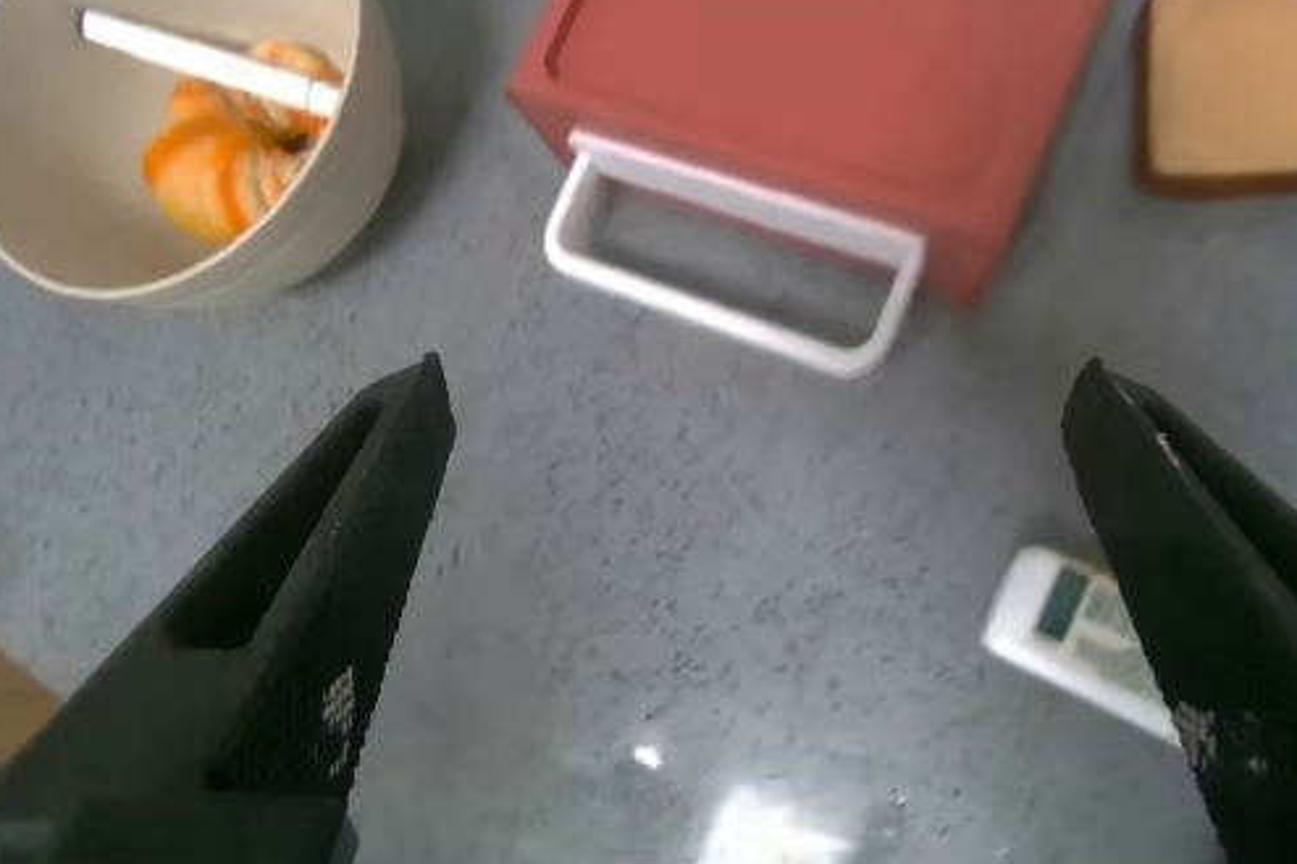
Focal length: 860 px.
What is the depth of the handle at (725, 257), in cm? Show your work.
Actual size ≈ 14.8 cm
Edges: (555, 204), (903, 313)
Size in pixels = √((903 − 555)² + (313 − 204)²) = 365 px
Distance from the camera = focal length × actual size ÷ size in pixels = 860 × 14.8 ÷ 365 = 34.9 cm
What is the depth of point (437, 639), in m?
0.38
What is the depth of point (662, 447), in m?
0.37
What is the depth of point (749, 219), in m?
0.34
